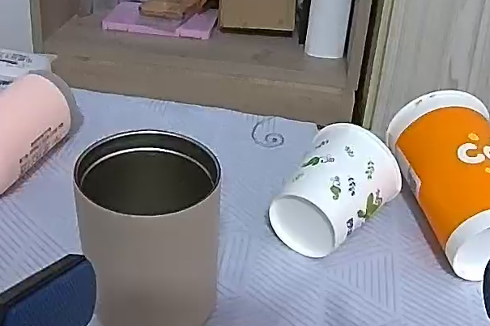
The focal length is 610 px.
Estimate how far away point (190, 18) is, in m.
0.935
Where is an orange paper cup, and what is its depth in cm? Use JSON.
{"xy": [460, 179], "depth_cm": 39.9}
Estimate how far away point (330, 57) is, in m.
0.886
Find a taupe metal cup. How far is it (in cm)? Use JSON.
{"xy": [148, 234], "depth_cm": 26.9}
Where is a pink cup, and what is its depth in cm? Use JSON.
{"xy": [10, 146], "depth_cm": 39.6}
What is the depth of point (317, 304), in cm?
36.2
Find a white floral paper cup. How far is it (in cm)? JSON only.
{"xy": [334, 189], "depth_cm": 38.3}
